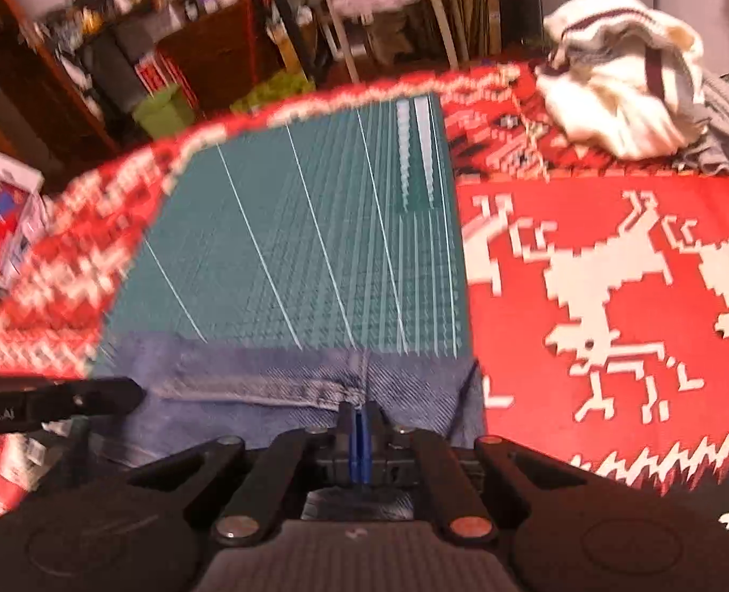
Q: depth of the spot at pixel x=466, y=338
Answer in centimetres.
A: Somewhere near 21.0 cm.
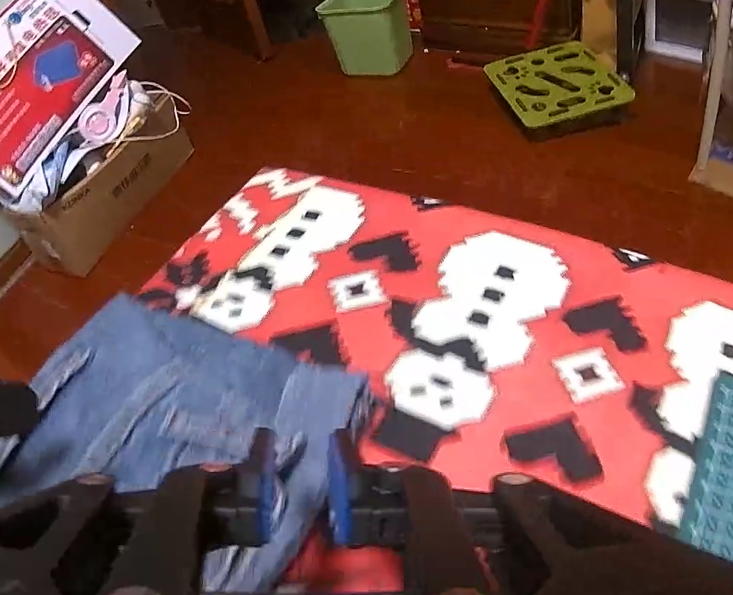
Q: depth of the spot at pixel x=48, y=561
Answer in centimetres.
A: Somewhere near 5.6 cm.
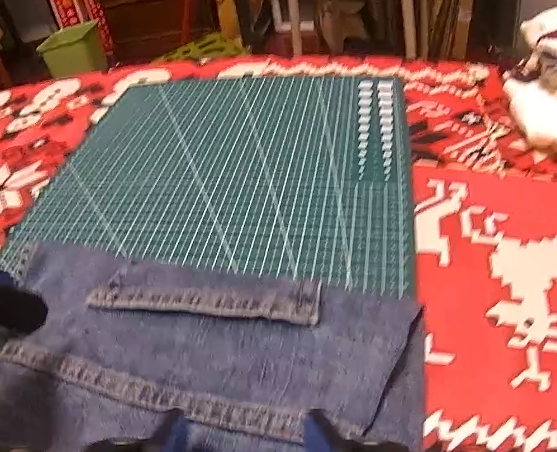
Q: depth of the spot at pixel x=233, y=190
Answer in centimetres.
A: Somewhere near 34.3 cm.
